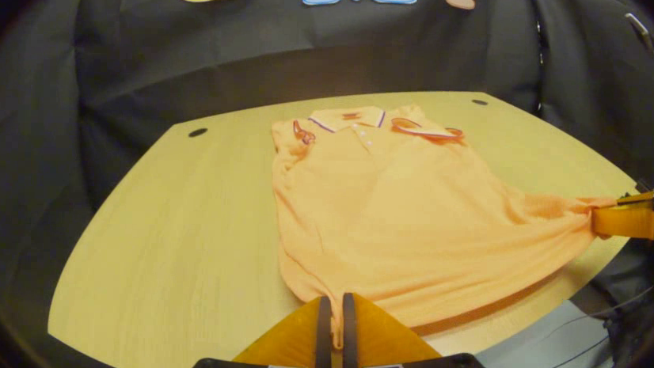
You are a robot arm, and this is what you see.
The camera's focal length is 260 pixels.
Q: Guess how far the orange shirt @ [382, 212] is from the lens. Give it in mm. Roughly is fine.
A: 302
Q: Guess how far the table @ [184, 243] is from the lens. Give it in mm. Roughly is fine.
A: 283
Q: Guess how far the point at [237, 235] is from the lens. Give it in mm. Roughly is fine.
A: 293
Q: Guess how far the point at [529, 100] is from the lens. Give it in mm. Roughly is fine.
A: 743
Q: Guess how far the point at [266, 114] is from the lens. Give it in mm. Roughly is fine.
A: 702
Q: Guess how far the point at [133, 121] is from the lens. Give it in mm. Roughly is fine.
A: 715
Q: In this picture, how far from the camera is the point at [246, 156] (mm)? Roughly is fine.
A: 476
